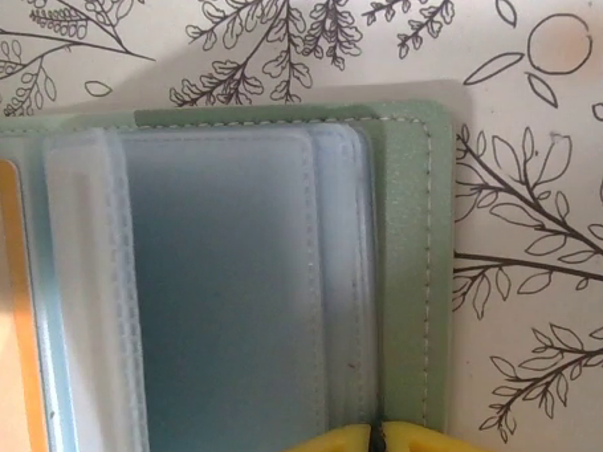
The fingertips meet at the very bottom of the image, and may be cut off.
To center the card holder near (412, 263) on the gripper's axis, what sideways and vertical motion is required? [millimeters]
right 6 mm; up 33 mm
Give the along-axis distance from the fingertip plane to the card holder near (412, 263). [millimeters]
8 mm
